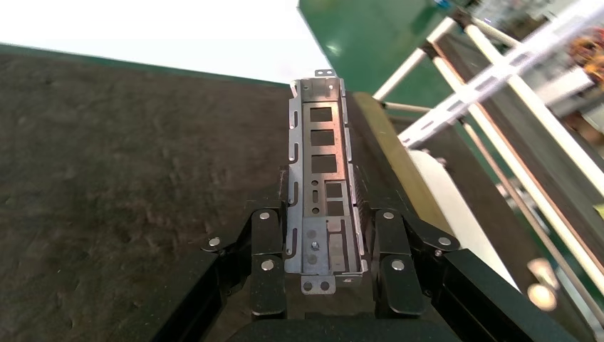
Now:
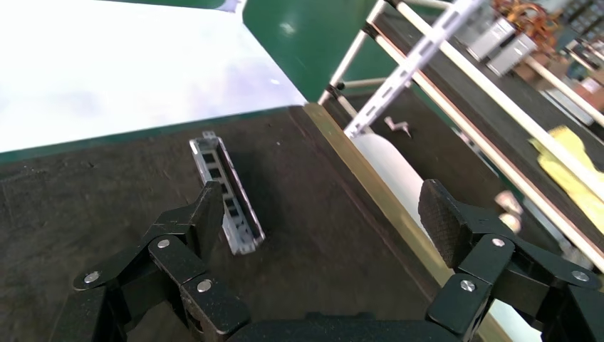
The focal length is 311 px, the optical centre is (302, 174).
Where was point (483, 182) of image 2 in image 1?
[518, 242]
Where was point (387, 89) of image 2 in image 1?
[455, 101]
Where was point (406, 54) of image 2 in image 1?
[466, 81]
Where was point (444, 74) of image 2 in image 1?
[505, 111]
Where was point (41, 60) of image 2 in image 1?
out of view
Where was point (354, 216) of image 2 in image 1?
hidden
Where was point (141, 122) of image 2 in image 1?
[143, 54]
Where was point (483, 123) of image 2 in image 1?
[543, 174]
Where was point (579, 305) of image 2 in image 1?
on the gripper
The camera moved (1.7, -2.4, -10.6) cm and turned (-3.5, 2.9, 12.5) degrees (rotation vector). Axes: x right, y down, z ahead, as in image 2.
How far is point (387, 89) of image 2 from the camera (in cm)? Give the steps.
Same point in image 1: (455, 101)
Lens distortion: small
Corrected for the turn = (455, 101) rotated by (3.5, -2.9, -12.5) degrees = (418, 53)
Disparity in y = 53 - 89 = -36 px
Pixels from centre = 53 - 174 = -121 px
Depth = (focal length * move down - pixels from centre * move ahead) / disparity = (311 * (-2.4) - (-121) * (-10.6)) / (-36) = (-746.4 - 1282.6) / (-36) = -2029 / (-36) = 56.4 cm
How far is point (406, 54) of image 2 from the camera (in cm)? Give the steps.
Same point in image 1: (466, 81)
Lens distortion: small
Corrected for the turn = (466, 81) rotated by (3.5, -2.9, -12.5) degrees = (424, 31)
Disparity in y = 31 - 54 = -23 px
Pixels from centre = 31 - 174 = -143 px
Depth = (focal length * move down - pixels from centre * move ahead) / disparity = (311 * (-2.4) - (-143) * (-10.6)) / (-23) = (-746.4 - 1515.8) / (-23) = -2262.2 / (-23) = 98.4 cm
